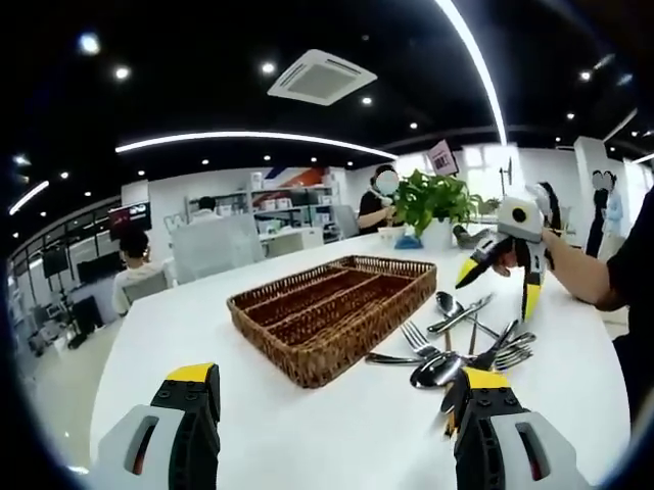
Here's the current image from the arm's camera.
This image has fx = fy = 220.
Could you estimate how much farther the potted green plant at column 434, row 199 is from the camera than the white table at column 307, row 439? 55.0 cm
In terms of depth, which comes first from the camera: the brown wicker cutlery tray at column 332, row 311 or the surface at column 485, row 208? The brown wicker cutlery tray at column 332, row 311
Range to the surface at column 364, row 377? 20.9 cm
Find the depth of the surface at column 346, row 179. 572.8 cm
